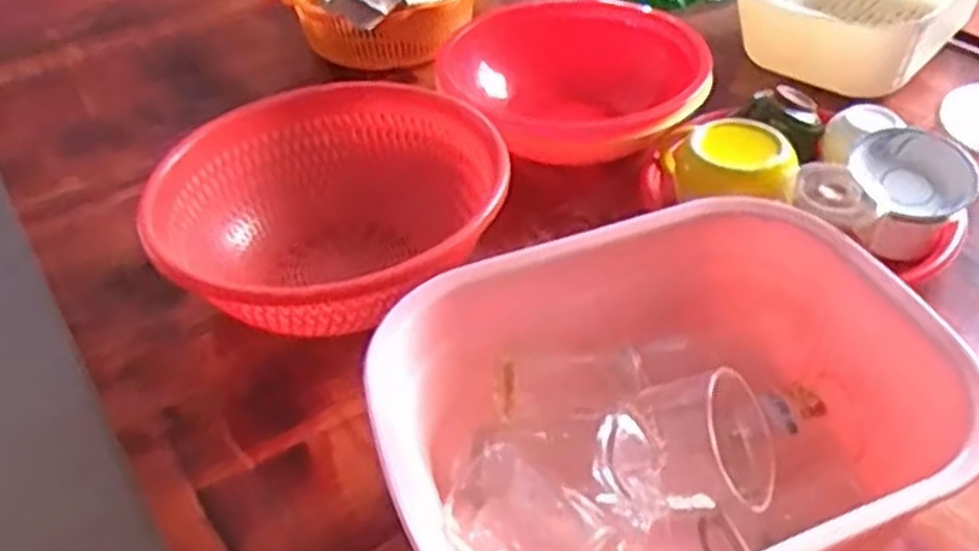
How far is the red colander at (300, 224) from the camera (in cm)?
68.9
